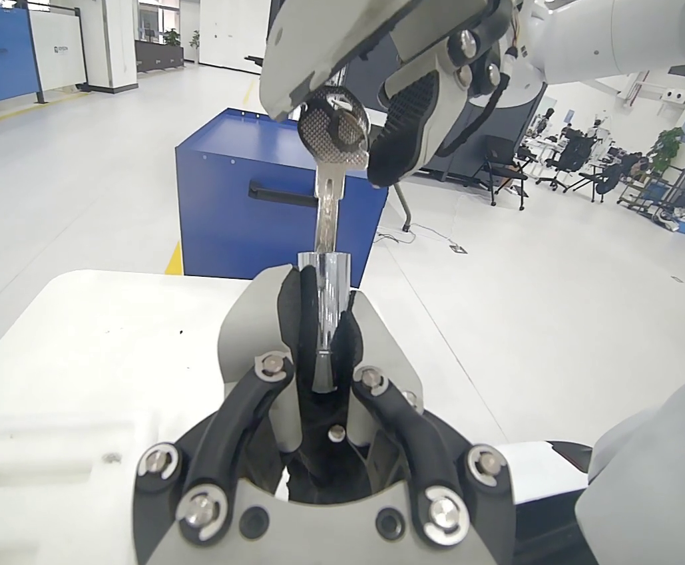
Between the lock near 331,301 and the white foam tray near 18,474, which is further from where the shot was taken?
The white foam tray
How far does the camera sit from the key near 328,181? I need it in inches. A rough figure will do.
5 in
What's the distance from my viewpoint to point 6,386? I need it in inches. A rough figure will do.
13 in
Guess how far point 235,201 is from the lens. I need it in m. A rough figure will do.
0.62 m
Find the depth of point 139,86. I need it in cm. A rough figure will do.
537 cm
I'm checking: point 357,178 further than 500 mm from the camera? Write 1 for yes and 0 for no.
1
